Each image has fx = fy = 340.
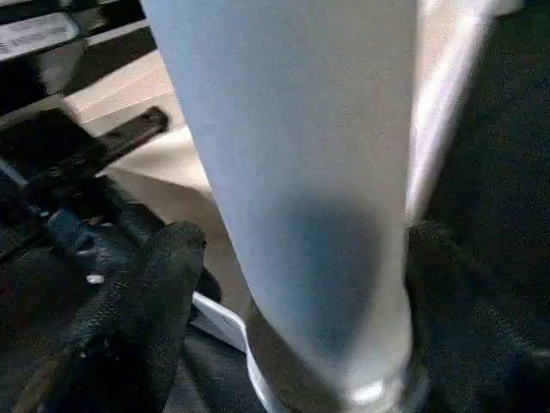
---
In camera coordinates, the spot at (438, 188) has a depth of 8 in.
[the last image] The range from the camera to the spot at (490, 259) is 7 in.
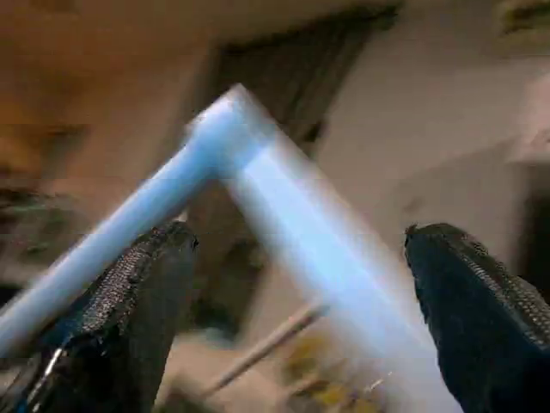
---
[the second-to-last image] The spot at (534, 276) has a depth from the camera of 6 in.
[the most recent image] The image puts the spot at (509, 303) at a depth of 2 in.
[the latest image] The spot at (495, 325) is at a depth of 2 in.
